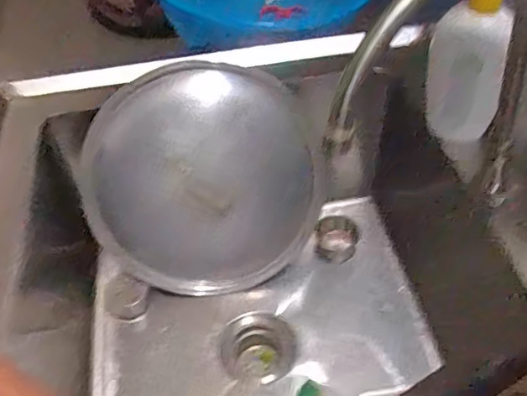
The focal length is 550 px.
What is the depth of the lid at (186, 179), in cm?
80.5
